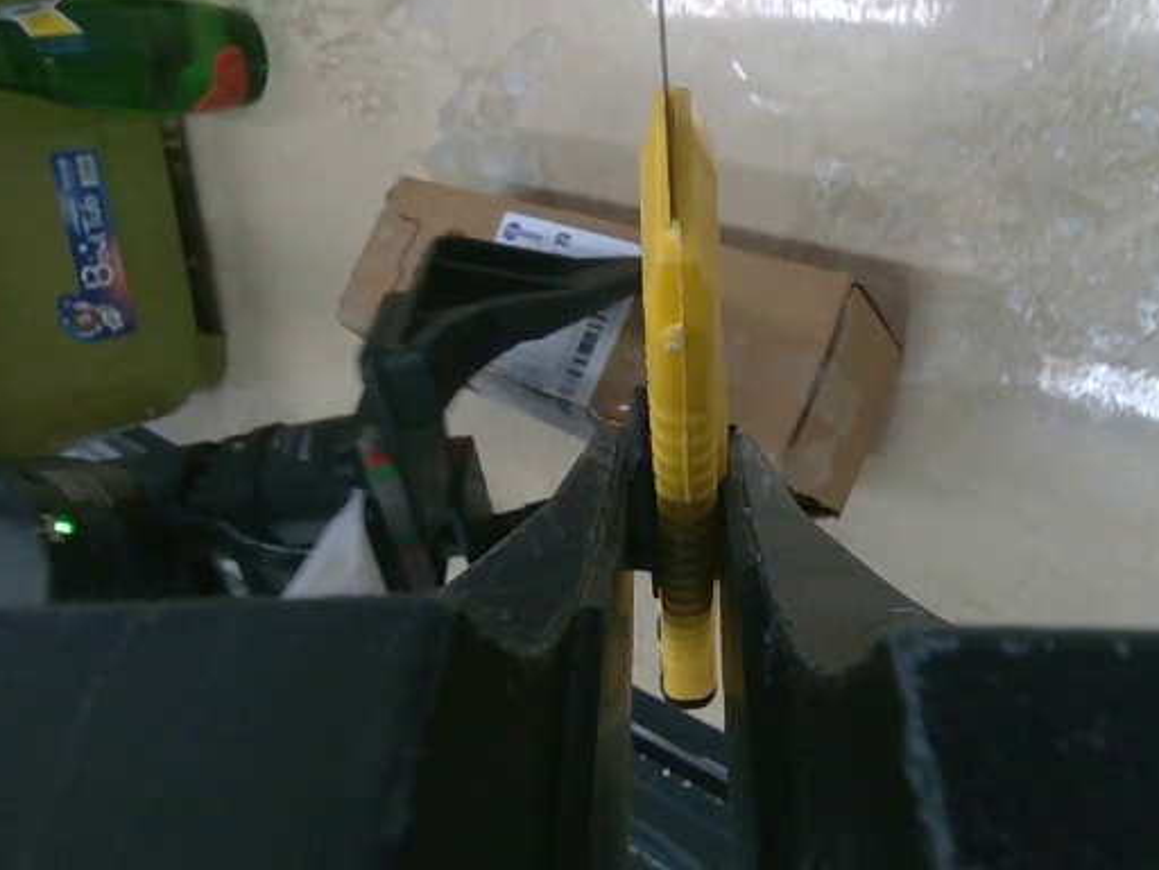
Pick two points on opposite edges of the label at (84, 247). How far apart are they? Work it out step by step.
Real size ≈ 11.8 cm
Edge pixels: (67, 153), (102, 340)
Apparent size = √((102 − 67)² + (340 − 153)²) = 190 px
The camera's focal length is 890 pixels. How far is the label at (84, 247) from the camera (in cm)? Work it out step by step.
Depth = focal length × real size ÷ apparent size = 890 × 11.8 ÷ 190 = 55.3 cm
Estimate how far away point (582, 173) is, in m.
0.424
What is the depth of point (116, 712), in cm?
3.2
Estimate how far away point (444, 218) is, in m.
0.373
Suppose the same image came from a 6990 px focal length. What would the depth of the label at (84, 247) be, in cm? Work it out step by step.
Depth = focal length × real size ÷ apparent size = 6990 × 11.8 ÷ 190 = 434.1 cm
